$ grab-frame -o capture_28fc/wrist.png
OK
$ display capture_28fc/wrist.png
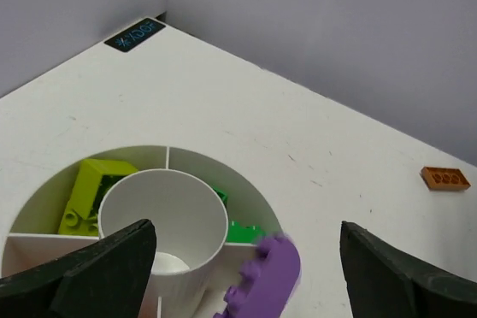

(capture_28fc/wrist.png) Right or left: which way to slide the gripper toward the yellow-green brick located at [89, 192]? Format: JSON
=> {"result": "left"}
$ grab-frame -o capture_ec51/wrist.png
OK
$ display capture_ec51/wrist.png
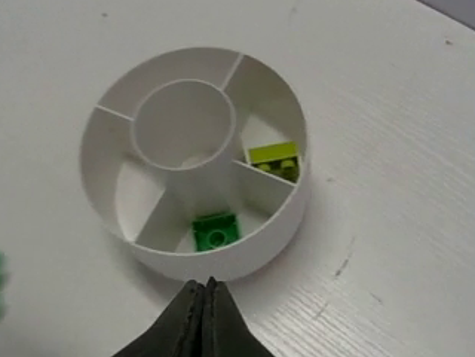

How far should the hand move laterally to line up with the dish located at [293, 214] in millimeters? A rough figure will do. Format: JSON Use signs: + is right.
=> {"right_mm": 45}
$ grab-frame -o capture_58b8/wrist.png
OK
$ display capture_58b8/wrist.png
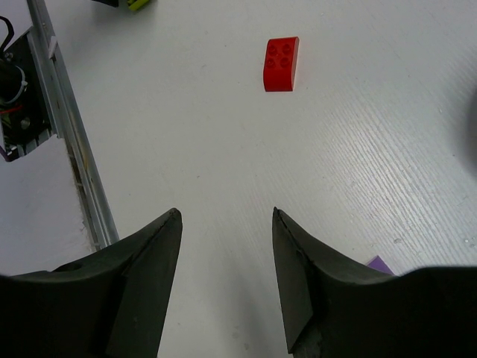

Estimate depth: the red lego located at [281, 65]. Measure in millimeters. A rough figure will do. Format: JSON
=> {"result_mm": 316}
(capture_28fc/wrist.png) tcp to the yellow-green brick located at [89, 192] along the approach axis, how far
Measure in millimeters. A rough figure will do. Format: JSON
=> {"result_mm": 43}
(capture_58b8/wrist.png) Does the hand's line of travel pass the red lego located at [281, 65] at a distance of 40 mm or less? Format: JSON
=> {"result": false}
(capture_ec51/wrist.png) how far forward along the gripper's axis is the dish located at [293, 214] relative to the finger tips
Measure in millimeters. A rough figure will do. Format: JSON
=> {"result_mm": 159}
